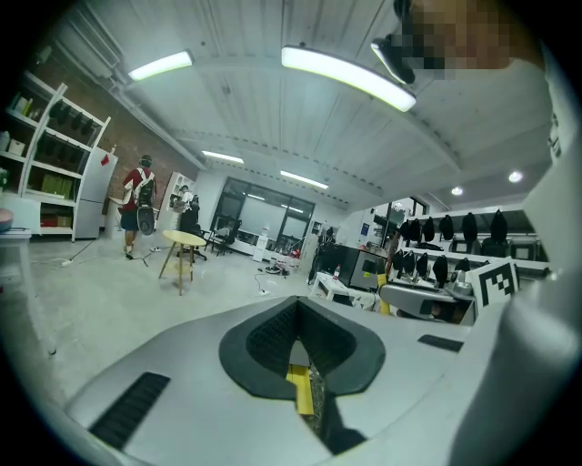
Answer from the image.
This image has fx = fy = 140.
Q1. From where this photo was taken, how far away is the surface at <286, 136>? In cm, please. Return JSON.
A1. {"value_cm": 229.9}

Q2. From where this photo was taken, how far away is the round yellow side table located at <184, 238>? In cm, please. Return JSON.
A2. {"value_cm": 150.4}

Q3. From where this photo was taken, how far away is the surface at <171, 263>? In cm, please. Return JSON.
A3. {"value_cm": 158.7}

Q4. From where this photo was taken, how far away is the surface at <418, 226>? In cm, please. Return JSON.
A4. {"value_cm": 135.5}

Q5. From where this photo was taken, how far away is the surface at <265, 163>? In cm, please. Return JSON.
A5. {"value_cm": 364.8}

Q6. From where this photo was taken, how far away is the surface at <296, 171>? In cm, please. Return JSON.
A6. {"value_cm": 362.1}

